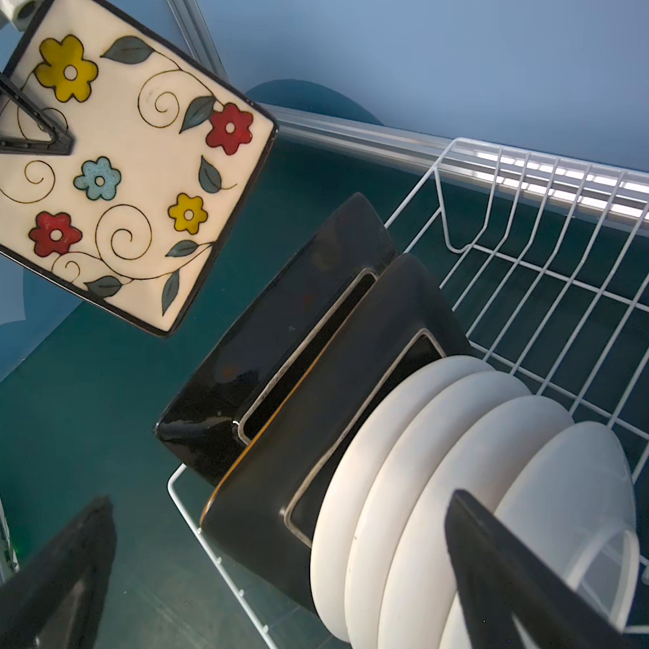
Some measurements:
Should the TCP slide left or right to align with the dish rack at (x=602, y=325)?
right
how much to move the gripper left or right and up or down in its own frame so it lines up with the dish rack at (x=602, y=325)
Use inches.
12.5 right, then 3.5 down
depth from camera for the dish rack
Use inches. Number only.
14.1
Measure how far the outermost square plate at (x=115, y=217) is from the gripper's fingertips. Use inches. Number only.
11.2
